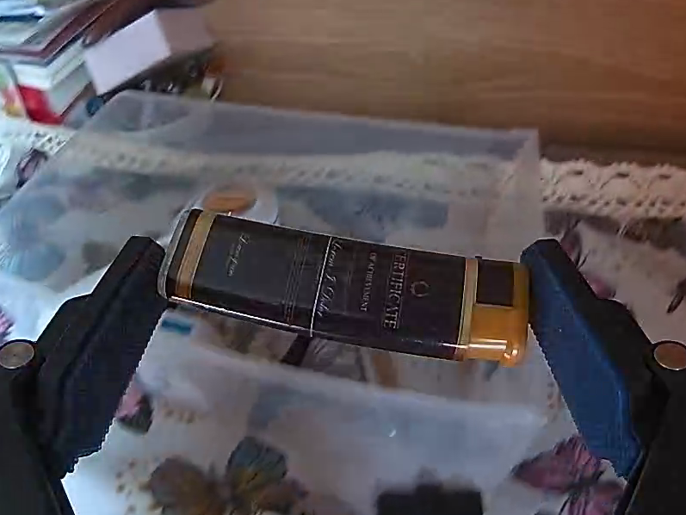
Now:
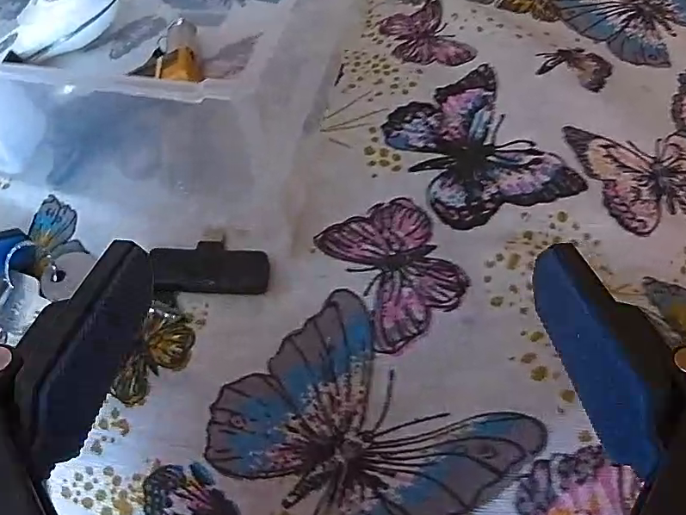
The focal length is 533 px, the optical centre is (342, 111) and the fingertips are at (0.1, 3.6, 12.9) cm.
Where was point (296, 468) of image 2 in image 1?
out of view
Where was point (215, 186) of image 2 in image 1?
[429, 437]
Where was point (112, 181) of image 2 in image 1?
[317, 425]
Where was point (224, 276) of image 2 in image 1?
[445, 511]
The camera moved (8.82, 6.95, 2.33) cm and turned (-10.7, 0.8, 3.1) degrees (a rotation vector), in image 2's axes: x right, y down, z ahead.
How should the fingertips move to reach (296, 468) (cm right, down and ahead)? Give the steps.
Same point in image 1: out of view, so can't triangulate
Depth by eye: about 12.6 cm
Right of the camera: about -1.3 cm
Down from the camera: about 10.1 cm
Offset = (right, down, depth) - fingertips = (-1.3, 10.1, 12.6) - (0.1, 3.6, 12.9) = (-1.4, 6.5, -0.3) cm
Would closing now pinch that exact spot? no
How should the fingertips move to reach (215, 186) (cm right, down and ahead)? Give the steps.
Same point in image 1: (429, 437)
Lens distortion: too large to triangulate
Depth by eye: about 16.8 cm
Right of the camera = (x - centre x) * depth / focal length = (215 - 342) * 16.8 / 533 = -4.0 cm
Down from the camera = (y - centre y) * depth / focal length = (186 - 111) * 16.8 / 533 = 2.4 cm
Offset = (right, down, depth) - fingertips = (-4.0, 2.4, 16.8) - (0.1, 3.6, 12.9) = (-4.1, -1.2, 3.9) cm
Would closing now pinch that exact spot? no
